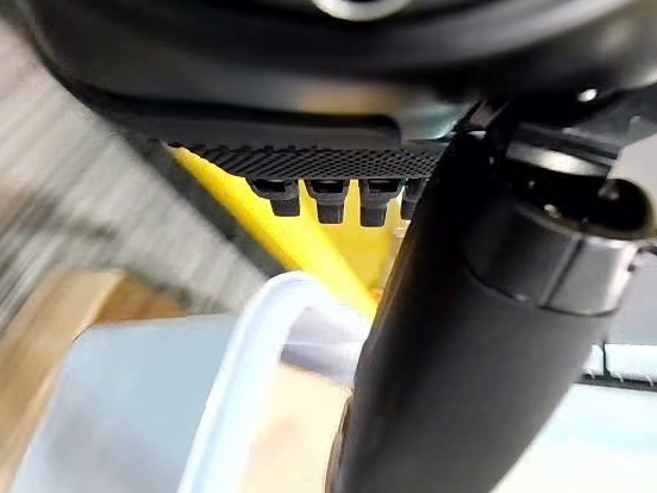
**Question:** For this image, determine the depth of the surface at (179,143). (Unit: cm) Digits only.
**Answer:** 7.4

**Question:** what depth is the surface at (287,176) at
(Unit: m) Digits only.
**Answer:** 0.102

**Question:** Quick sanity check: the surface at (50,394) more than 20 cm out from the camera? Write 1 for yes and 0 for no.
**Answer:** 1

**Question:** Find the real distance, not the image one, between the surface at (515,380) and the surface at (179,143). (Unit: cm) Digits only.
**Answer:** 8.3

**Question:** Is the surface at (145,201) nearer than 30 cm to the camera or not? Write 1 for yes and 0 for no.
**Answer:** 0

